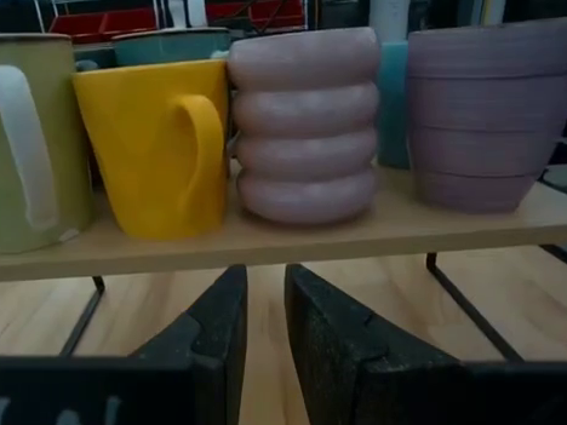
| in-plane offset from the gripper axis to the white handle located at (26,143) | 0.118m to the left, 0.022m up. |
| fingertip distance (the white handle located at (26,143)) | 0.158m. |
